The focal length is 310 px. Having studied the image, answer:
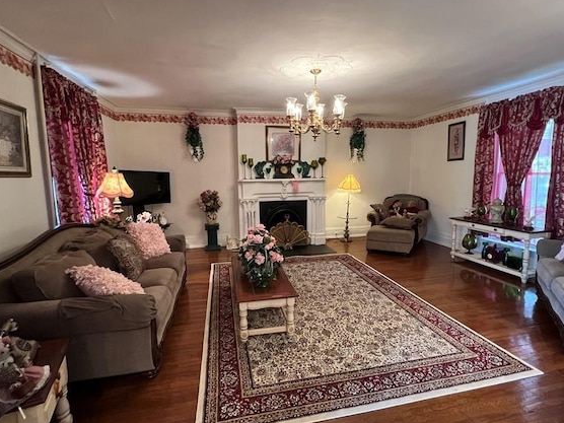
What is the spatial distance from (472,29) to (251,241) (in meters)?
2.50

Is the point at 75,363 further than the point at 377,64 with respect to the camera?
No

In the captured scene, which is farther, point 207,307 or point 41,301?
point 207,307

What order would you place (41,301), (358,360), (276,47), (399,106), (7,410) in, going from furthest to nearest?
1. (399,106)
2. (276,47)
3. (358,360)
4. (41,301)
5. (7,410)

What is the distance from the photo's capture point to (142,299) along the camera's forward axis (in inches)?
80.8

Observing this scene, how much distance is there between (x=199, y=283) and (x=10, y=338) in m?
2.53

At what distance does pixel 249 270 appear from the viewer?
2.72 metres

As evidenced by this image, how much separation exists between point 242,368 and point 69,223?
2.32 metres

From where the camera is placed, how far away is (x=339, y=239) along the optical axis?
645 centimetres

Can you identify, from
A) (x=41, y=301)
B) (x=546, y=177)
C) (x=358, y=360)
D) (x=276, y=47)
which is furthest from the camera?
(x=546, y=177)

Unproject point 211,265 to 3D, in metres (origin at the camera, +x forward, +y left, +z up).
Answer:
(4.79, 1.07, -0.82)

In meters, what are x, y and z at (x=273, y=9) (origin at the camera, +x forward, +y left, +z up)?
(2.16, 0.06, 1.38)

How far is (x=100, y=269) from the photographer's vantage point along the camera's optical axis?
7.48ft

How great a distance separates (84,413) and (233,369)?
0.92 meters

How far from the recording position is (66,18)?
7.53 feet

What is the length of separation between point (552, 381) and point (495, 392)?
45 cm

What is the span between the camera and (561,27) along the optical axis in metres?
2.45

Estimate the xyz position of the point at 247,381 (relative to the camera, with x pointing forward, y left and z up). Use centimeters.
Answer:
(214, 24, -117)

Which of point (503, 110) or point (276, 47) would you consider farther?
point (503, 110)

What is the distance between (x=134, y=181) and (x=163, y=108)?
4.92ft

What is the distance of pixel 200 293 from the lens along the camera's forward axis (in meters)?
3.72

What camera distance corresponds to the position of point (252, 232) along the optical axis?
2952 mm

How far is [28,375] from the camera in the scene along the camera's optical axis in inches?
54.5
